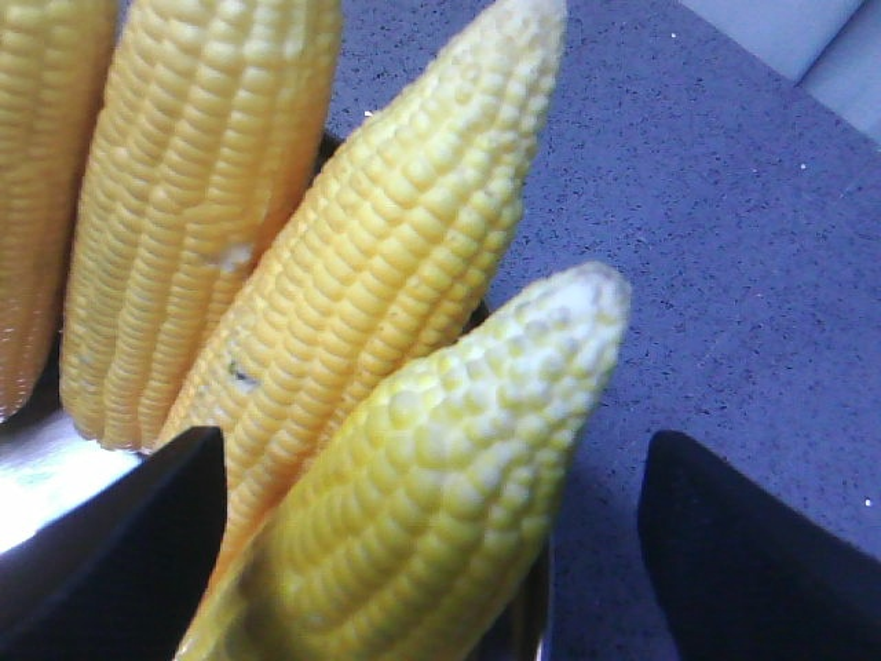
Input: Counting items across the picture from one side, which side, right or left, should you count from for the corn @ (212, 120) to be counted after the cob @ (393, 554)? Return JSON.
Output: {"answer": "right"}
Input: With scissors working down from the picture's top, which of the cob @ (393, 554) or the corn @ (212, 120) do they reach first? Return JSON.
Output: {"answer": "the corn"}
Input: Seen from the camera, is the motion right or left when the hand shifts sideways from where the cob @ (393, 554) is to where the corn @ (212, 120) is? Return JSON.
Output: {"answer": "left"}
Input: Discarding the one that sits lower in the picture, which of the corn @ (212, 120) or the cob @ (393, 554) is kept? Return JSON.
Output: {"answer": "the corn"}
